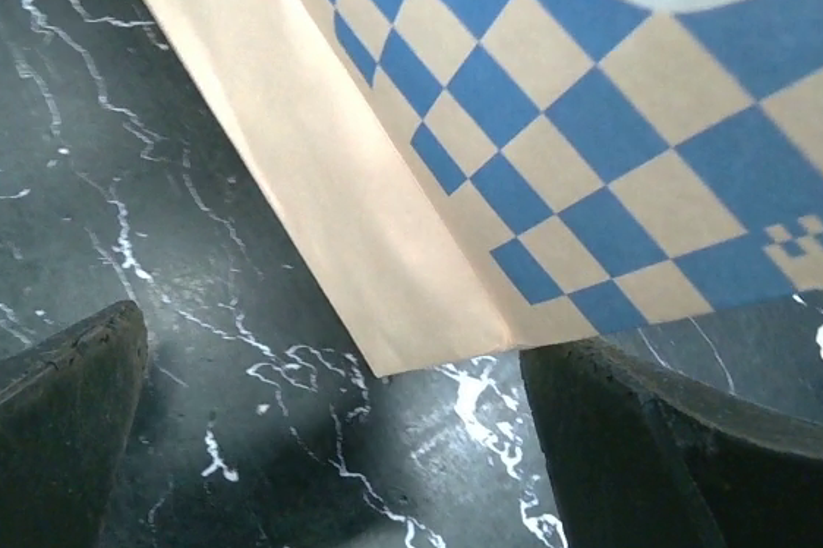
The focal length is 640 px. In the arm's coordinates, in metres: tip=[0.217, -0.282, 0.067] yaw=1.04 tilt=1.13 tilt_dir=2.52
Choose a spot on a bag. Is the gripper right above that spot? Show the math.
Bag: pixel (592, 103)
Where the gripper would land: (302, 341)
Gap right in the picture ≈ 0.013 m
Gap up in the picture ≈ 0.012 m
Picture right, in the arm's axes = (cos(yaw), sin(yaw)) = (cos(1.04), sin(1.04)) = (0.506, 0.862)
Picture up, in the arm's axes = (-sin(yaw), cos(yaw)) = (-0.862, 0.506)
Move = gap right * picture right + gap up * picture up = 0.013 * (0.506, 0.862) + 0.012 * (-0.862, 0.506) = (-0.004, 0.017) m
Goal = tip + move = (0.217, -0.282) + (-0.004, 0.017) = (0.213, -0.265) m
Length of the move = sqrt((-0.004)^2 + 0.017^2) = 0.017 m
Lined up (within 0.02 m)? 0.017 < 0.02, so yes
